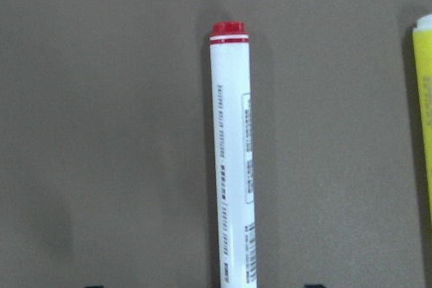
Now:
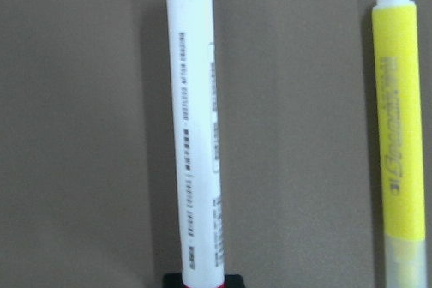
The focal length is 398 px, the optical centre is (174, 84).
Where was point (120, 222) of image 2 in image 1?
[182, 239]
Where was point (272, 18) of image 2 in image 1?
[316, 43]
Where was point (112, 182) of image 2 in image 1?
[173, 202]
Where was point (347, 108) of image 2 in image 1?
[392, 125]
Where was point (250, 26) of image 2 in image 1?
[295, 52]
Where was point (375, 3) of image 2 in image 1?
[416, 25]
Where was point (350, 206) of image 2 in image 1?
[398, 217]
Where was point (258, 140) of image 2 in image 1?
[307, 158]
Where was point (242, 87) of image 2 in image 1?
[290, 109]
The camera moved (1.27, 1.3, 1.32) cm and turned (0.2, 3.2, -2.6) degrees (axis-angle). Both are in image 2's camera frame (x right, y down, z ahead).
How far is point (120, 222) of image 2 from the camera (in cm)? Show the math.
Same point in image 1: (182, 239)
Lens distortion: small
With the camera's turn undone = (182, 239) rotated by (-0.2, -3.2, 2.6) degrees = (153, 240)
Parallax in x = 153 - 120 = 33 px
Pixels from centre = 153 - 174 = -21 px
Depth = (focal length * move right - pixels from centre * move ahead) / parallax = (398 * 1.27 - (-21) * 1.32) / 33 = (505.46 - (-27.72)) / 33 = 533.18 / 33 = 16.2 cm
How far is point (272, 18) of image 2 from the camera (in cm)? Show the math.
Same point in image 1: (316, 43)
Lens distortion: small
With the camera's turn undone = (316, 43) rotated by (-0.2, -3.2, 2.6) degrees = (293, 51)
Parallax in y = 51 - 18 = 33 px
Pixels from centre = 51 - 84 = -33 px
Depth = (focal length * move down - pixels from centre * move ahead) / parallax = (398 * 1.3 - (-33) * 1.32) / 33 = (517.4 - (-43.56)) / 33 = 560.96 / 33 = 17.0 cm
